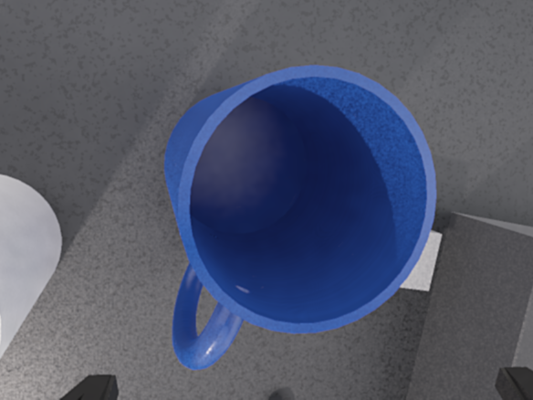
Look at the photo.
Measured from the camera, the surface at (515,87) is 26.8 cm away.
The Euclidean distance from the gripper fingertips to the box seen at (481,310) is 18.9 cm.
Relative to the gripper, the surface at (515,87) is on the right.
To be level with the mug seen at (295,205), the gripper must still advance 15.5 cm.
Straight-line range from the fingertips to the surface at (293,148): 16.8 cm.
With respect to the fingers, the surface at (340,317) is located on the right.
